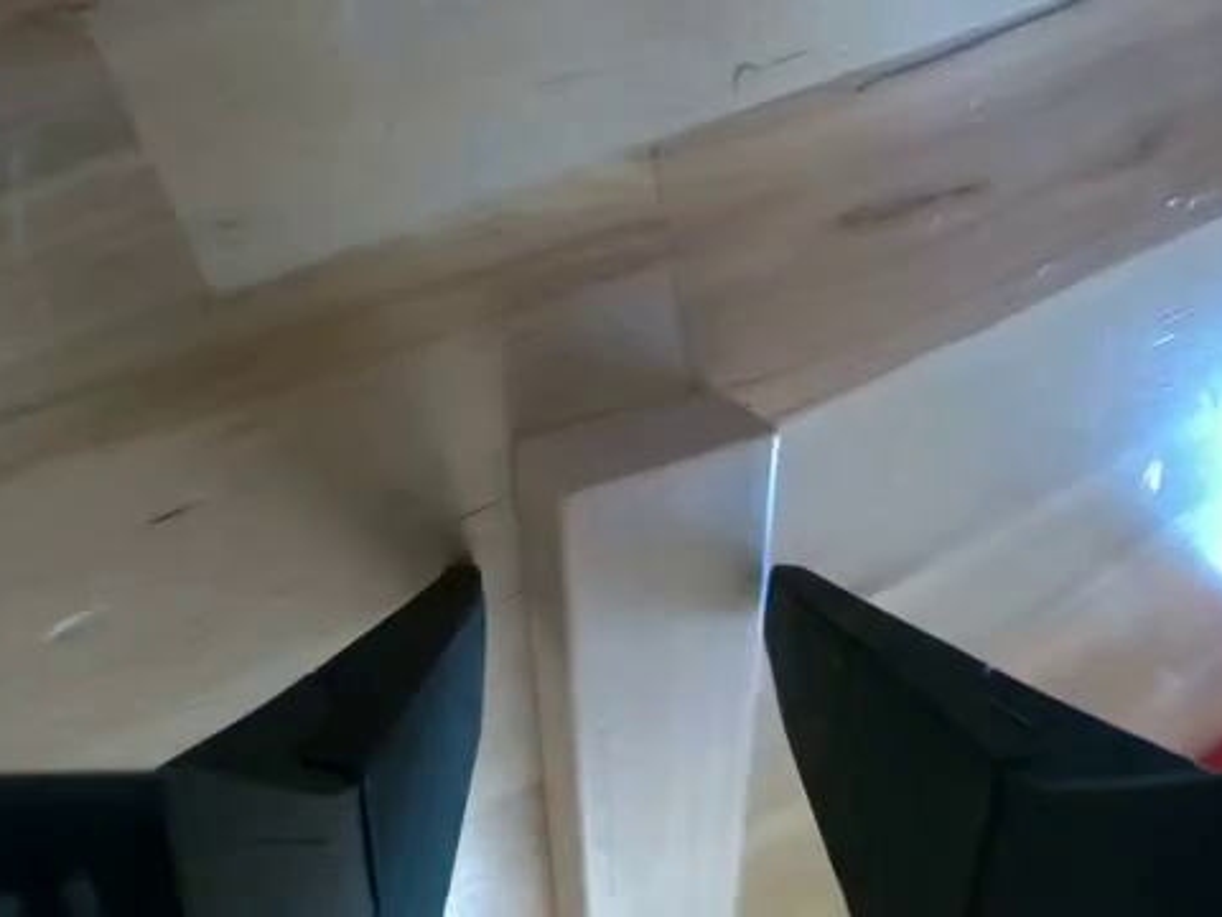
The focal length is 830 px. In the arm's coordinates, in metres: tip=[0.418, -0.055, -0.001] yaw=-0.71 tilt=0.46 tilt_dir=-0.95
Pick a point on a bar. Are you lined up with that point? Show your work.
Bar: pixel (658, 635)
Going straight down, the gripper lands at: (634, 602)
Gap right in the image ≈ -0.001 m
Gap up in the image ≈ 0.000 m
Image right, in the arm's axes = (cos(yaw), sin(yaw)) = (cos(-0.71), sin(-0.71)) = (0.758, -0.652)
Image up, in the arm's axes = (-sin(yaw), cos(yaw)) = (0.652, 0.758)
Move = gap right · image right + gap up · image up = -0.001 · (0.758, -0.652) + 0.000 · (0.652, 0.758) = (-0.001, 0.001) m
New position = tip + move = (0.418, -0.055) + (-0.001, 0.001) = (0.417, -0.054) m
Length of the move = √((-0.001)² + 0.001²) = 0.001 m
Lined up (within 0.02 m)? 0.001 < 0.02, so yes
